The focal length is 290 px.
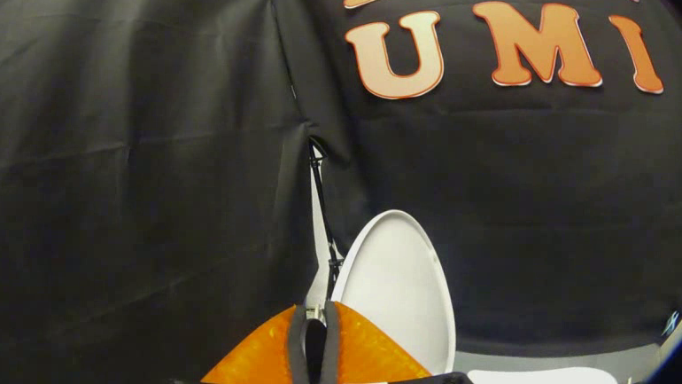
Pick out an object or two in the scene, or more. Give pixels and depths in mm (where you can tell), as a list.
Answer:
- black cloth wall (111, 153): 520 mm
- toilet lid (399, 286)

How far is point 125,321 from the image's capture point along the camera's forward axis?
1.621 ft

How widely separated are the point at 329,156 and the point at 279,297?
672 mm

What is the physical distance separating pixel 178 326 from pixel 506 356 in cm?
136.0

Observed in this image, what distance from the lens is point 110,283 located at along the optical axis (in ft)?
1.589

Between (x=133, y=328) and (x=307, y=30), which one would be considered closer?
(x=133, y=328)

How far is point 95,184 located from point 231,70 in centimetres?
60.9

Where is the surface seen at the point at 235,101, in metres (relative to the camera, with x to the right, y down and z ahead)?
(-0.339, -0.339, 0.857)

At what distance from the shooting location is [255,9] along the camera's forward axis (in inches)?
36.41

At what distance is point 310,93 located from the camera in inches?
43.12

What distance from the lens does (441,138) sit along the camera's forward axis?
91.8 centimetres

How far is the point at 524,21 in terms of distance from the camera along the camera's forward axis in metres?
0.617

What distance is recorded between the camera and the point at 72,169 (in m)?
0.430

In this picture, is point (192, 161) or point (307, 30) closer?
point (192, 161)

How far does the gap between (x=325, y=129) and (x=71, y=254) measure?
997 millimetres

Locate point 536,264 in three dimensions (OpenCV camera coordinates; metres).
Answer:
(0.710, 0.295, 0.845)

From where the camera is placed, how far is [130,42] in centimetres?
52.9

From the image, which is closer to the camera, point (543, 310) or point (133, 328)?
point (133, 328)
